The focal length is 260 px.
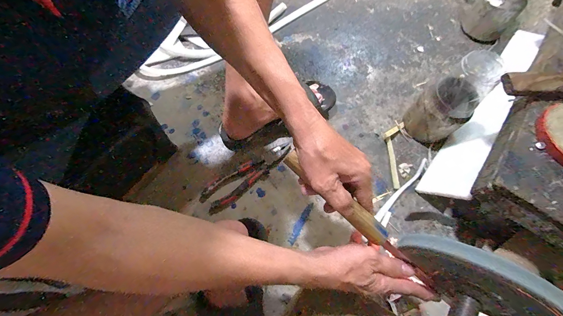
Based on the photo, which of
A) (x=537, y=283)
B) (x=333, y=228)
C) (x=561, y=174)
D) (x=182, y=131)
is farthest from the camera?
(x=182, y=131)

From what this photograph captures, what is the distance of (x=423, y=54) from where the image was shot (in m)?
0.69

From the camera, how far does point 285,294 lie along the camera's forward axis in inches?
18.54

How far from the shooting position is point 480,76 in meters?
0.43

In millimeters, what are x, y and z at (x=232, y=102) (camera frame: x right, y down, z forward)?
(-94, -106, 502)

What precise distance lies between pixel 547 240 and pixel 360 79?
46.1 cm

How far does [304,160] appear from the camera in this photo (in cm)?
29.1

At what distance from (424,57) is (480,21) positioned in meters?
0.18

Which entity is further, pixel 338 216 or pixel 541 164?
pixel 338 216

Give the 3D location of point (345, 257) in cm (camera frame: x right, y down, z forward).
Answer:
(7.7, 12.0, 31.4)

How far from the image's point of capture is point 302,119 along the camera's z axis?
28.0cm

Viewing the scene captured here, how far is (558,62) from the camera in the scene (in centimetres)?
44.7

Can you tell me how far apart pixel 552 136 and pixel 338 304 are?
39.8cm

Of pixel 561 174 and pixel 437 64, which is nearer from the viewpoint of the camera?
pixel 561 174

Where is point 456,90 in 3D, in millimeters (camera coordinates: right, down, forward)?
(319, -123, 478)

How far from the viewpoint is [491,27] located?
0.66 m

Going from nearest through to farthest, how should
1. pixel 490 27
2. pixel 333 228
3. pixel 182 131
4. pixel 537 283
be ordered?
1. pixel 537 283
2. pixel 333 228
3. pixel 182 131
4. pixel 490 27

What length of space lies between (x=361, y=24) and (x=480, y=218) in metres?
0.56

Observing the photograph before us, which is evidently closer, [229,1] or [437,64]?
[229,1]

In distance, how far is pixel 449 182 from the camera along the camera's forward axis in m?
0.76

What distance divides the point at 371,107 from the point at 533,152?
1.012 ft

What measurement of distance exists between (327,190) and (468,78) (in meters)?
0.36

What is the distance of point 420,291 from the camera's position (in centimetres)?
32.9
